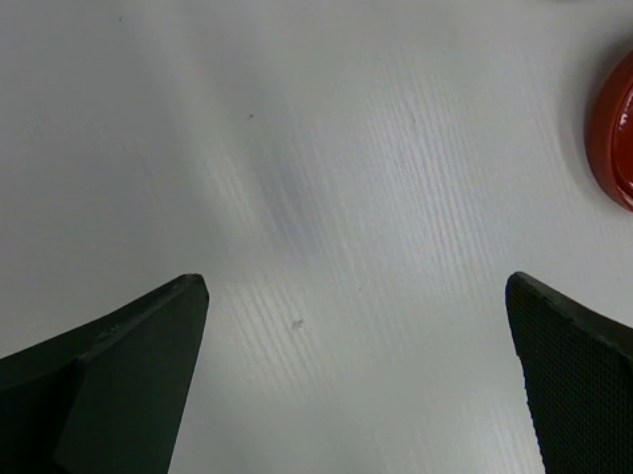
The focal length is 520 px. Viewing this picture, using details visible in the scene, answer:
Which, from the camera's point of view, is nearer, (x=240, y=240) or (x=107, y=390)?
(x=107, y=390)

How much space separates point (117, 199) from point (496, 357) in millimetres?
225

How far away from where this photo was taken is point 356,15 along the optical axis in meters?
0.257

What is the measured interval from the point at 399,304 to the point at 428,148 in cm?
8.6

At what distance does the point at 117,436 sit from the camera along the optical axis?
0.331 ft

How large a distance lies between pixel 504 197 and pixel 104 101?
213 millimetres

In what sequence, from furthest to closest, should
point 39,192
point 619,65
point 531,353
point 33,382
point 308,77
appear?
point 619,65
point 308,77
point 39,192
point 531,353
point 33,382

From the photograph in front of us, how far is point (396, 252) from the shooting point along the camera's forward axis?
279 millimetres

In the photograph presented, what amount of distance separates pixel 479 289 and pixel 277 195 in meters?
0.129

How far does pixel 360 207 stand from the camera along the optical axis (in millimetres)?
271

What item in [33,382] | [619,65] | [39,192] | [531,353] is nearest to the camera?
[33,382]

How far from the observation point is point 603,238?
0.315m

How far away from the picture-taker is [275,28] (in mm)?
247

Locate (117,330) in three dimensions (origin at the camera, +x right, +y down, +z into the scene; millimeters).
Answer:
(-39, 18, 104)

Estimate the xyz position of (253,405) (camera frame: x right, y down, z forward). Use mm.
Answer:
(-32, 86, 270)

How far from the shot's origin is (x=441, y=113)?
0.276 metres

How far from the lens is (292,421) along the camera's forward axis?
0.277m

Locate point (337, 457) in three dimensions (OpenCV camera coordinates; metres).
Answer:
(0.012, 0.120, 0.286)

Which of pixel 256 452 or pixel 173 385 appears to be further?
pixel 256 452

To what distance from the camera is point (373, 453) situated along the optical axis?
0.958 ft

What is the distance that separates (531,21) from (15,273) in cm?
29.1

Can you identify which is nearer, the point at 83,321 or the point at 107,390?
the point at 107,390

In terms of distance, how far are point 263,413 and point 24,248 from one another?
13.7cm
